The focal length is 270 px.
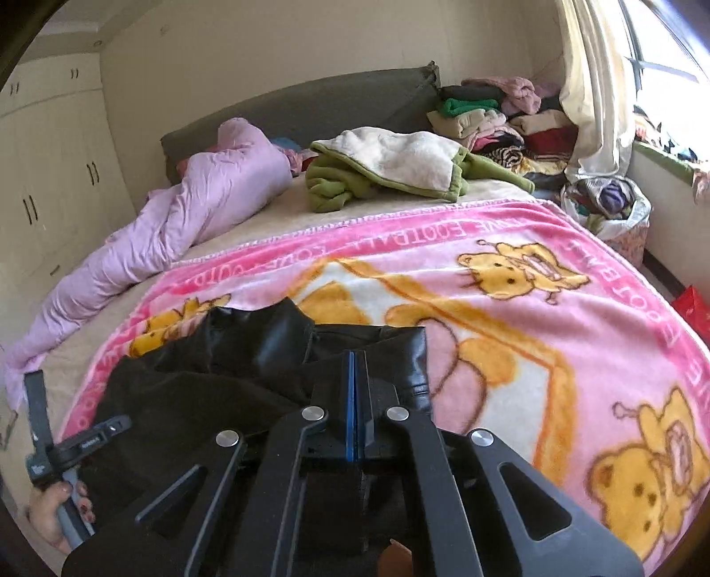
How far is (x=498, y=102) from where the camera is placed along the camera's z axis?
1.103 meters

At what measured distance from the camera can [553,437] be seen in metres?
0.165

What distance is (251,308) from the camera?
1.341 feet

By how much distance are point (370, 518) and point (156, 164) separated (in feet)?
9.067

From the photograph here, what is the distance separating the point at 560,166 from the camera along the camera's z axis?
1.092 meters

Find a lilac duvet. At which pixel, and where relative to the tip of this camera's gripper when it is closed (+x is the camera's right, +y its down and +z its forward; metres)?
(200,209), offset (-0.471, -0.289, 0.588)

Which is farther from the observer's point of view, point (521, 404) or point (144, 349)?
point (144, 349)

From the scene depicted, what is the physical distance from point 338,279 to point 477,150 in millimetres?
1252

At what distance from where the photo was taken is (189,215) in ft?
2.293

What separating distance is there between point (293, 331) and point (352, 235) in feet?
0.987

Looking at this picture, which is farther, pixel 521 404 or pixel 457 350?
pixel 457 350

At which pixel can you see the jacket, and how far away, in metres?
(249, 355), 0.290 metres

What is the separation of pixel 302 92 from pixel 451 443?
201.5cm

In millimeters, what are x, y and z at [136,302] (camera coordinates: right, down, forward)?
(-585, 30, 566)

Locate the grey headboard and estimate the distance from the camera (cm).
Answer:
(311,102), 149.2 cm

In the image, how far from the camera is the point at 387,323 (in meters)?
0.335

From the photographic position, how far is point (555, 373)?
0.710ft

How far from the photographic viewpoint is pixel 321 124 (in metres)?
1.550

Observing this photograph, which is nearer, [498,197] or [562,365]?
[562,365]

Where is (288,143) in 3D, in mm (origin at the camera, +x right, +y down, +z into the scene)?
(-366, -831, 1343)
